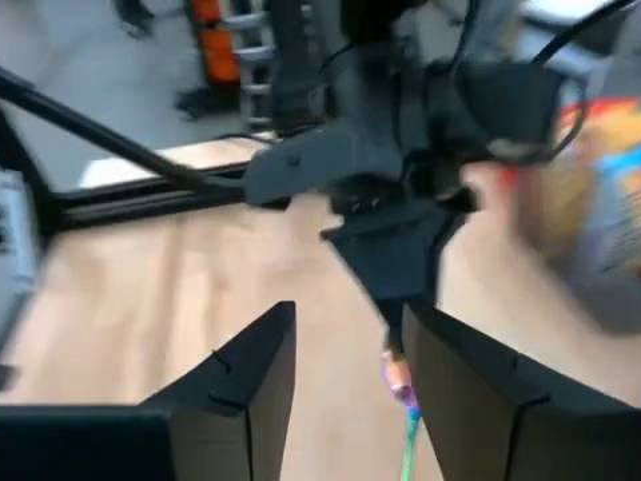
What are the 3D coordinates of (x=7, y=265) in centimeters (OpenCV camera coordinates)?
(-40.5, 3.2, 54.0)

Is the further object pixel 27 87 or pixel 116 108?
pixel 116 108

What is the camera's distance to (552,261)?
1.484 ft

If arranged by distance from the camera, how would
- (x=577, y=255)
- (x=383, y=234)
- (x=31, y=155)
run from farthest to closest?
1. (x=31, y=155)
2. (x=577, y=255)
3. (x=383, y=234)

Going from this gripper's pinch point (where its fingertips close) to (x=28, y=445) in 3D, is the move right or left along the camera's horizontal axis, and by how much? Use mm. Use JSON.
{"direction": "left", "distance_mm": 31}

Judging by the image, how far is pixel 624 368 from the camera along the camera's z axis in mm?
373

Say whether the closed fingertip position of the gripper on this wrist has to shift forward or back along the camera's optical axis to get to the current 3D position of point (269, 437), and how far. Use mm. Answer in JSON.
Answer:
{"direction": "back", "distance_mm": 38}

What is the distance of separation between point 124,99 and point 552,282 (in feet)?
10.095

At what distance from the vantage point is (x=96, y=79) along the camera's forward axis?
3207mm

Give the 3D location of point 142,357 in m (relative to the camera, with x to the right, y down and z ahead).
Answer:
(-0.180, 0.118, 0.428)

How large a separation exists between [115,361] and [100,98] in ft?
10.040

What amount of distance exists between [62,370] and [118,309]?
0.274 ft

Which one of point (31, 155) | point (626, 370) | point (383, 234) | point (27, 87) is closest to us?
point (383, 234)

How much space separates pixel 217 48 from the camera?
2409 millimetres

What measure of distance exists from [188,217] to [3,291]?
9.61 inches

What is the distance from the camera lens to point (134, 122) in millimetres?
2632

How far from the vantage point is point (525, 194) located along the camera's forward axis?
477 millimetres

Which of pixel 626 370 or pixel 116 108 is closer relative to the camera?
pixel 626 370

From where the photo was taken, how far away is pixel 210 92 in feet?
8.615

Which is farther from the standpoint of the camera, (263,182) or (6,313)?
(6,313)

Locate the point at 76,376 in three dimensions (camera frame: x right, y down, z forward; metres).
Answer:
(-0.244, 0.135, 0.420)

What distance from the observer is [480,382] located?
68mm

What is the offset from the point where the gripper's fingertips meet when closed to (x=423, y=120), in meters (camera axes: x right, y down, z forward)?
(0.040, -0.074, 0.089)

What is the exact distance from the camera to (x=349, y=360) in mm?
405

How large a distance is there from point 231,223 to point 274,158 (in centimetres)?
42.6

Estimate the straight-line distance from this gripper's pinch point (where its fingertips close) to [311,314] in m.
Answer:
0.343

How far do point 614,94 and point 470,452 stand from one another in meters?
2.969
